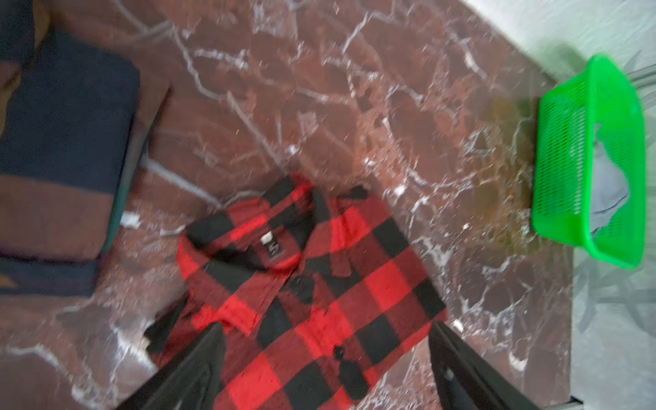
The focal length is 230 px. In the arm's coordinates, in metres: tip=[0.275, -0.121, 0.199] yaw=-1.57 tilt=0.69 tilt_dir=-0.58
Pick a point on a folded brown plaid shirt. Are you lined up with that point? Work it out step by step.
Folded brown plaid shirt: at (64, 149)
Spot straight below the gripper: (261, 273)
Error right in the image ≈ -0.152 m
Error up in the image ≈ 0.099 m
Image right, in the arm's axes = (cos(yaw), sin(yaw)) = (cos(-1.57), sin(-1.57)) = (0.001, -1.000)
Image up, in the arm's axes = (-sin(yaw), cos(yaw)) = (1.000, 0.001)
Move = error right · image right + error up · image up = -0.152 · (0.001, -1.000) + 0.099 · (1.000, 0.001) = (0.099, 0.152) m
Goal = tip + move = (0.275, -0.121) + (0.099, 0.152) = (0.374, 0.031) m
Distance to move = √(0.099² + 0.152²) = 0.181 m
Lined up (within 0.02 m)? 0.181 ≥ 0.02, so no
